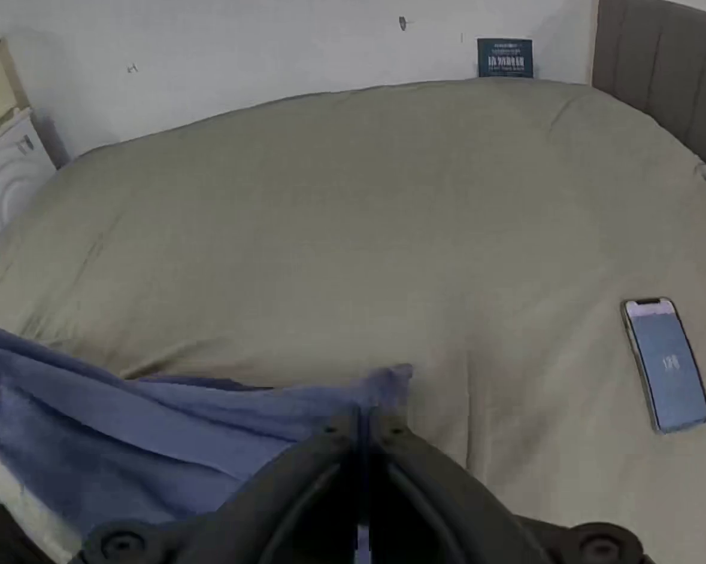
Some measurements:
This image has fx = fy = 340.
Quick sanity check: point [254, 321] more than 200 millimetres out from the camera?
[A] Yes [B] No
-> [A] Yes
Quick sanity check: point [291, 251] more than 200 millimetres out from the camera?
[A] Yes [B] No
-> [A] Yes
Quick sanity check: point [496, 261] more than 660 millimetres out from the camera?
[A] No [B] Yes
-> [A] No
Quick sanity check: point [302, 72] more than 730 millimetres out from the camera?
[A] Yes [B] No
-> [A] Yes
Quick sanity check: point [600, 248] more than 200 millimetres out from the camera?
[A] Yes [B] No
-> [A] Yes
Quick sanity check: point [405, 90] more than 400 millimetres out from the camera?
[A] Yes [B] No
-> [A] Yes
